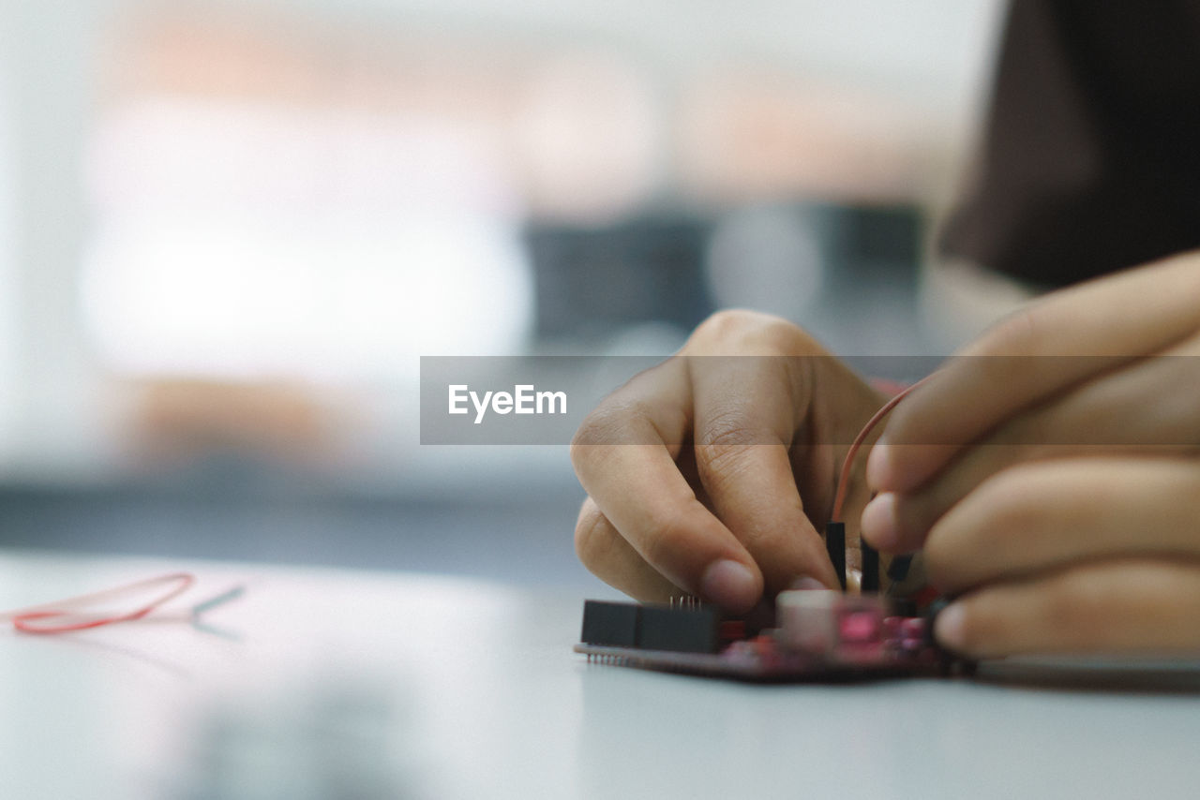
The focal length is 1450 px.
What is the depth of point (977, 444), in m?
0.273
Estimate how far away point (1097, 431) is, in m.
0.266
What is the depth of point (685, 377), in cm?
35.9
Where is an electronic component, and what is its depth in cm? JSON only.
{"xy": [772, 650], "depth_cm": 26.3}
